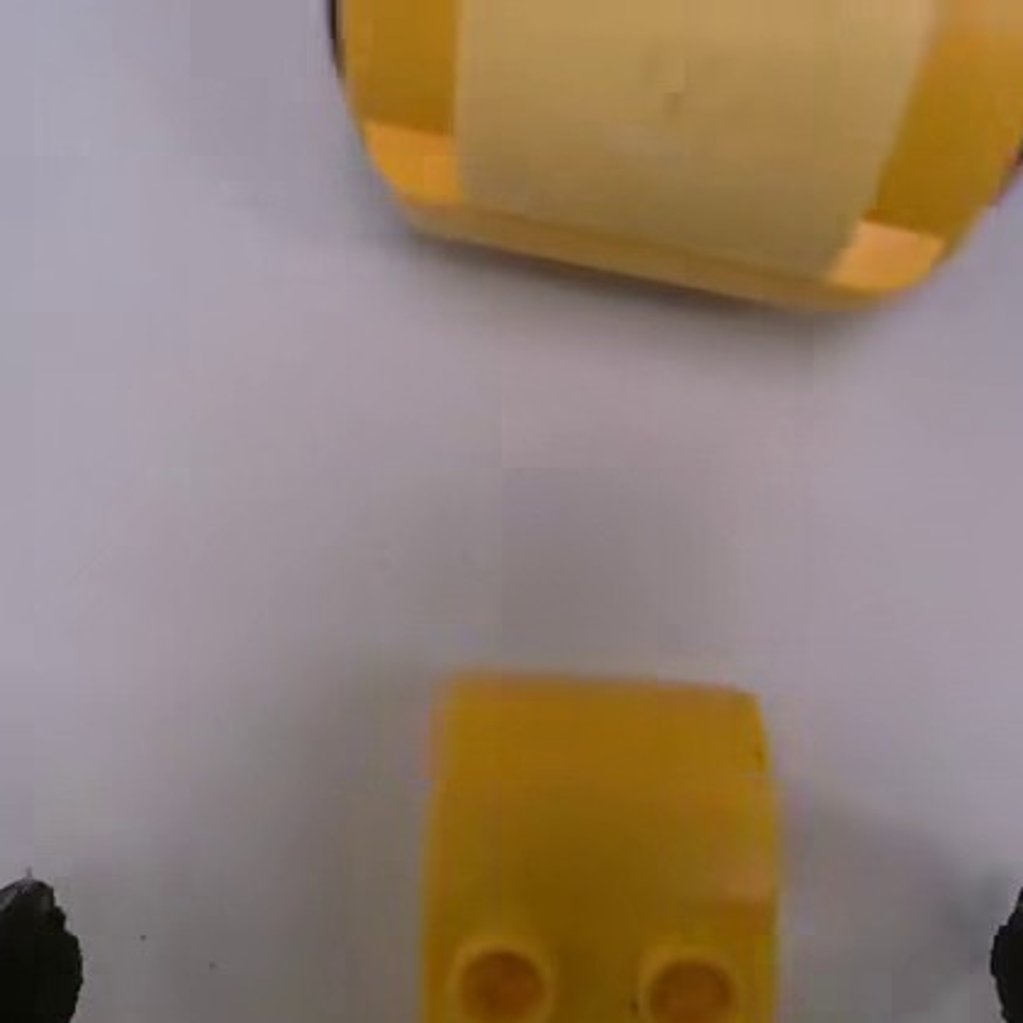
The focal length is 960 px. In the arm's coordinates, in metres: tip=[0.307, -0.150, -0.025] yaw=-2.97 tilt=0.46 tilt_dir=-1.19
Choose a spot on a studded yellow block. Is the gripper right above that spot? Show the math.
Studded yellow block: pixel (602, 917)
Going straight down, the gripper lands at: (527, 939)
Offset right in the picture ≈ 0.008 m
Offset up in the picture ≈ 0.008 m
Picture right, in the arm's axes = (cos(yaw), sin(yaw)) = (cos(-2.97), sin(-2.97)) = (-0.985, -0.171)
Picture up, in the arm's axes = (-sin(yaw), cos(yaw)) = (0.171, -0.985)
Move = offset right × picture right + offset up × picture up = 0.008 × (-0.985, -0.171) + 0.008 × (0.171, -0.985) = (-0.007, -0.009) m
Goal = tip + move = (0.307, -0.150) + (-0.007, -0.009) = (0.300, -0.159) m
Length of the move = √((-0.007)² + (-0.009)²) = 0.011 m
Lined up (within 0.02 m)? 0.011 < 0.02, so yes
